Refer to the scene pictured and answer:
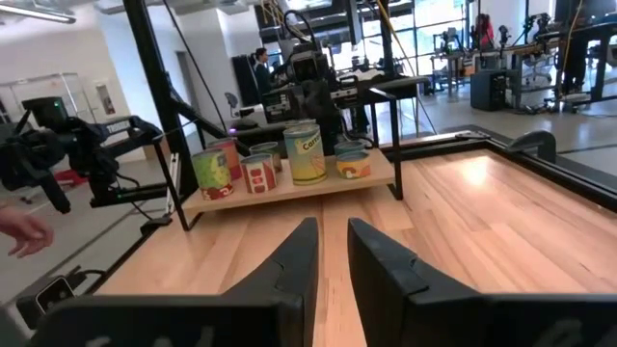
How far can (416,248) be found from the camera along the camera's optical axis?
41.5 cm

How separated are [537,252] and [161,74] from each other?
2.401ft

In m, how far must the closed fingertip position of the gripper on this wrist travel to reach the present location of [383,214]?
0.427

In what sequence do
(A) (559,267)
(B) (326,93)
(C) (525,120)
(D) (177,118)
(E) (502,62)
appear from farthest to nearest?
(E) (502,62), (C) (525,120), (D) (177,118), (B) (326,93), (A) (559,267)

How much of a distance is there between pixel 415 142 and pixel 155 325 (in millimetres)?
856

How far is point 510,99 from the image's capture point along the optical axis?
451.2 cm

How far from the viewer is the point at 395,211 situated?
521 mm

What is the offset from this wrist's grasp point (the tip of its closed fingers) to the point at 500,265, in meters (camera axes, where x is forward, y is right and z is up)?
(0.248, 0.213, -0.084)

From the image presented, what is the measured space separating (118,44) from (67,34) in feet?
1.755

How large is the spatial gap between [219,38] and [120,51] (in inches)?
51.92

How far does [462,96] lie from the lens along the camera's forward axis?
5204 mm

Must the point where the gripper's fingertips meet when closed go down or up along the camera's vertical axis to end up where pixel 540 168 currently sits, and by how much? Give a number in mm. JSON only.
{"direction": "up", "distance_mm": 33}

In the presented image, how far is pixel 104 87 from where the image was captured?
4.075 m

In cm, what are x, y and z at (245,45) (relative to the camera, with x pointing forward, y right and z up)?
(467.9, -89.3, 194.5)

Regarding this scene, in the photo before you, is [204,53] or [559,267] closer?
[559,267]

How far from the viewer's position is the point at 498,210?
0.466 m

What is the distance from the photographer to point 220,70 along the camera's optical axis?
4.697 m

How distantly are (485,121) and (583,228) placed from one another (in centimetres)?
430.2

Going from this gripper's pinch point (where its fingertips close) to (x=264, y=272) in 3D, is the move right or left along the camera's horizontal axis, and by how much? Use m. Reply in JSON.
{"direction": "left", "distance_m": 0.019}

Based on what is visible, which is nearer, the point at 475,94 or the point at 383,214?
the point at 383,214

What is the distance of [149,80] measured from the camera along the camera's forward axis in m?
0.679

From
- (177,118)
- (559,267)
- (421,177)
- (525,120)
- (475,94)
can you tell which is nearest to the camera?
(559,267)

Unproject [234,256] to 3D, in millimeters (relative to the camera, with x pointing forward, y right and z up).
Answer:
(473, -106, -122)

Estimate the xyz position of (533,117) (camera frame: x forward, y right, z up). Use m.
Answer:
(3.970, 2.912, 0.752)

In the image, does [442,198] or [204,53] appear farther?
[204,53]

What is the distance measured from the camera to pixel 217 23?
14.848 feet

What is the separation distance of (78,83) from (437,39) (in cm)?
490.2
